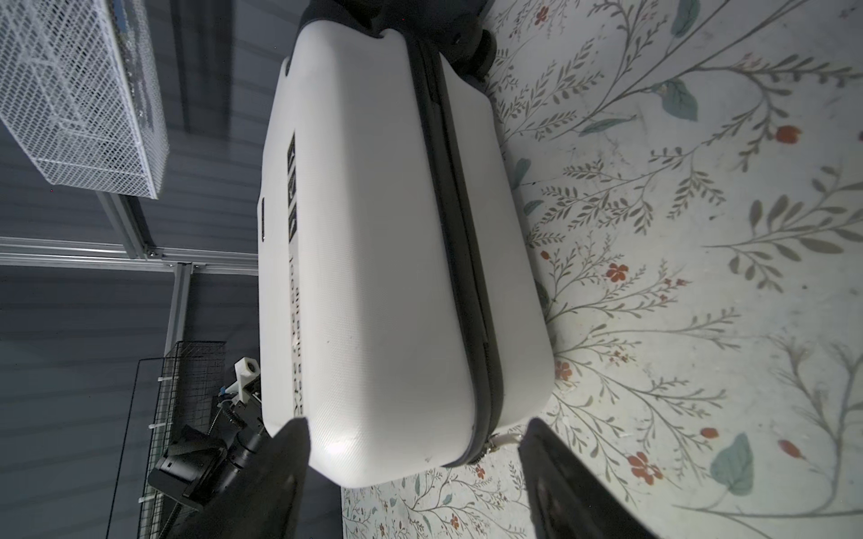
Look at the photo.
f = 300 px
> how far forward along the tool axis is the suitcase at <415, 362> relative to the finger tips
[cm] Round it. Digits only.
7
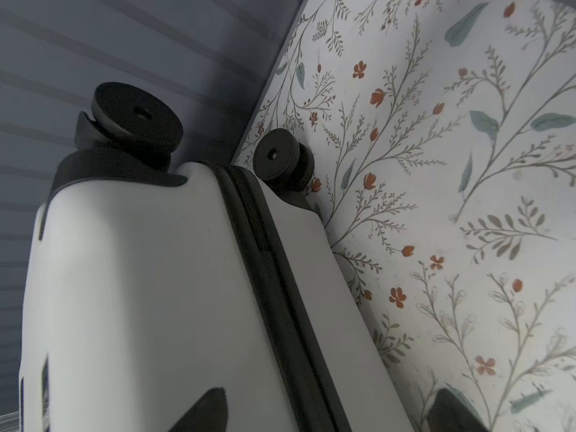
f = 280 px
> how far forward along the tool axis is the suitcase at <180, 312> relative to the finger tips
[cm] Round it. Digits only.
6
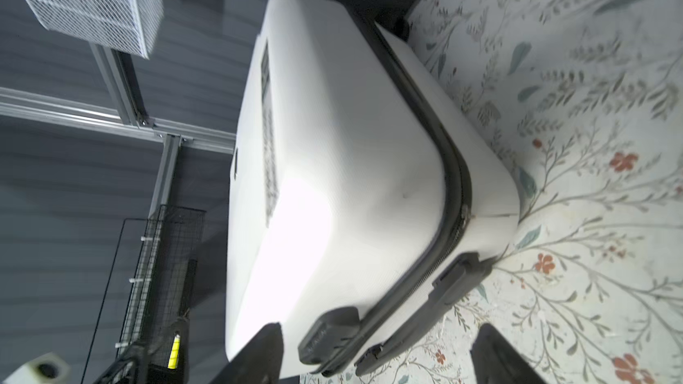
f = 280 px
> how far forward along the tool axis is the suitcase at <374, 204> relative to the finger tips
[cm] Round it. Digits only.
7
